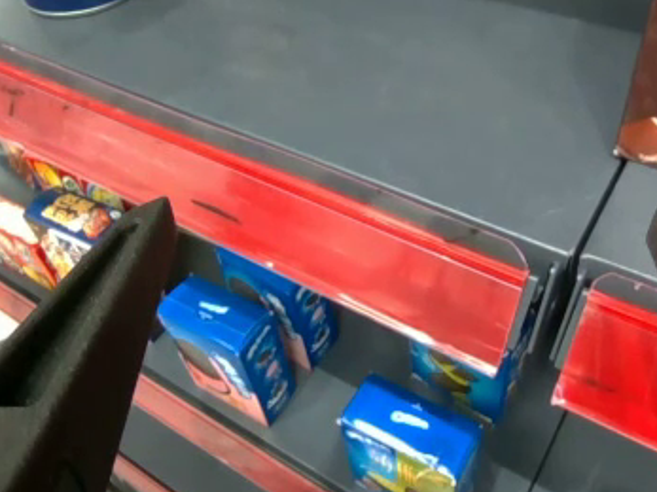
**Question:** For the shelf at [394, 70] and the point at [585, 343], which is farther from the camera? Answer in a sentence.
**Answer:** Of the shelf at [394, 70] and the point at [585, 343], the more remote from the camera is the shelf at [394, 70].

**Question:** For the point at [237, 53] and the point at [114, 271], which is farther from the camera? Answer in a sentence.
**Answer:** Of the point at [237, 53] and the point at [114, 271], the more remote from the camera is the point at [237, 53].

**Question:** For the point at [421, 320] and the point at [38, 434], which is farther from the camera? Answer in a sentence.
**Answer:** Of the point at [421, 320] and the point at [38, 434], the more remote from the camera is the point at [421, 320].

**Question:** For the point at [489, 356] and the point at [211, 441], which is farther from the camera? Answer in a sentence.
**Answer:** Of the point at [489, 356] and the point at [211, 441], the more remote from the camera is the point at [211, 441].

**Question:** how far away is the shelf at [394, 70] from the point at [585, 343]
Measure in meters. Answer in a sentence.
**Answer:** The segment joining the point at [585, 343] and the shelf at [394, 70] has a length of 0.142 metres.

